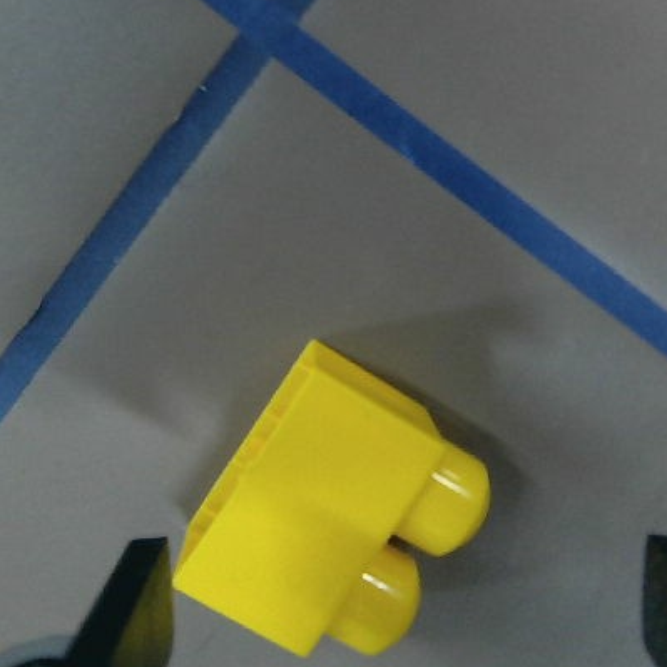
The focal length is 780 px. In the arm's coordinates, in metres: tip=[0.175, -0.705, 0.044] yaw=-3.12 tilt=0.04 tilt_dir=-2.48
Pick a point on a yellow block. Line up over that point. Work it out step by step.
Yellow block: pixel (343, 467)
Where the gripper would land: (401, 509)
Error right in the picture ~ -0.013 m
Error up in the picture ~ 0.010 m
Picture right, in the arm's axes = (cos(yaw), sin(yaw)) = (cos(-3.12), sin(-3.12)) = (-1.000, -0.022)
Picture up, in the arm's axes = (-sin(yaw), cos(yaw)) = (0.022, -1.000)
Move = error right * picture right + error up * picture up = -0.013 * (-1.000, -0.022) + 0.010 * (0.022, -1.000) = (0.013, -0.010) m
Target = tip + move = (0.175, -0.705) + (0.013, -0.010) = (0.188, -0.715) m
Length of the move = sqrt(0.013**2 + (-0.010)**2) = 0.016 m
Already lined up (within 0.02 m)? 0.016 < 0.02, so yes
